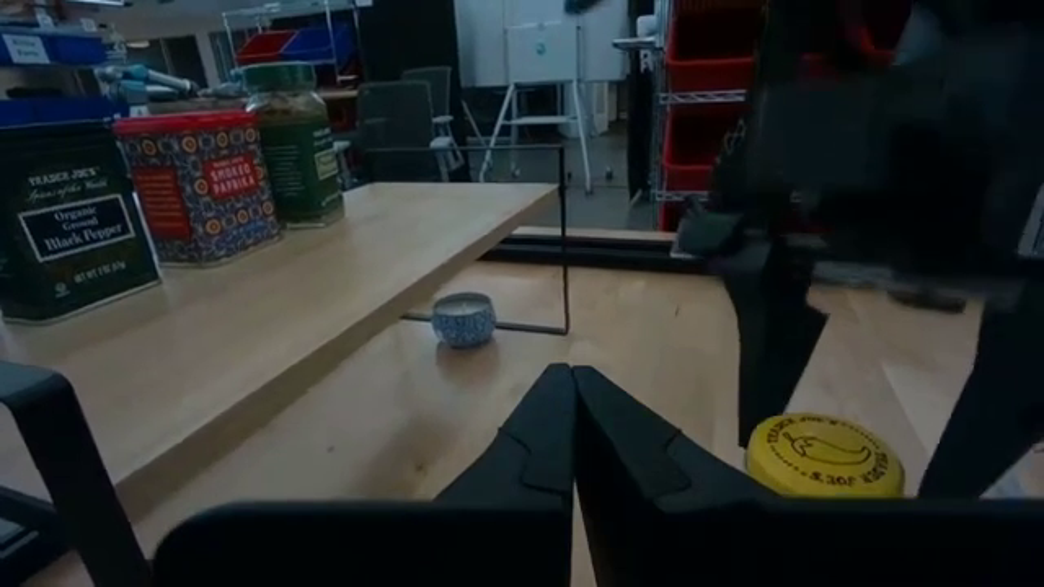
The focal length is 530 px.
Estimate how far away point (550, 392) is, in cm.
9.0
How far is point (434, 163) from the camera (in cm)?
299.1
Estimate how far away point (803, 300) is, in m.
0.235
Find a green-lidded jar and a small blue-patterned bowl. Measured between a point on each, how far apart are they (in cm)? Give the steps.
Green-lidded jar: pixel (287, 108), depth: about 34.7 cm
Small blue-patterned bowl: pixel (462, 315), depth: about 50.4 cm
Offset across the image: about 17.2 cm
Depth offset = 50.4 - 34.7 = 15.7 cm
Total distance = sqrt(offset across the image^2 + depth offset^2) = sqrt(17.2^2 + 15.7^2) = 23.3 cm
